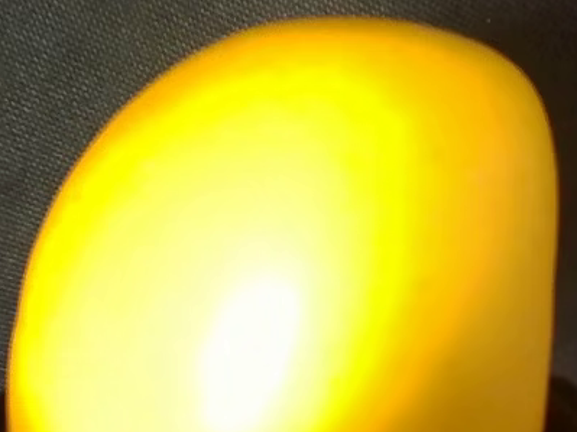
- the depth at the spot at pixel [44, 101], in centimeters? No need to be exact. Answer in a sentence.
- The camera sees the spot at pixel [44, 101] at a depth of 25 centimeters.
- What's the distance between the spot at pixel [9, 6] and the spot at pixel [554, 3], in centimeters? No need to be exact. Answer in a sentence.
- From the spot at pixel [9, 6] to the spot at pixel [554, 3] it is 15 centimeters.
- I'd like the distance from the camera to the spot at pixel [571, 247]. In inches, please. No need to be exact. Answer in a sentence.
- The spot at pixel [571, 247] sits 11 inches from the camera.
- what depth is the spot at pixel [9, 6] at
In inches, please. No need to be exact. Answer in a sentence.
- Relative to the camera, the spot at pixel [9, 6] sits at a depth of 9 inches.
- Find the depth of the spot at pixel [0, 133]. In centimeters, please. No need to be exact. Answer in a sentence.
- Measured from the camera, the spot at pixel [0, 133] is 25 centimeters away.
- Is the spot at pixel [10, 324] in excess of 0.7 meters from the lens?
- nope
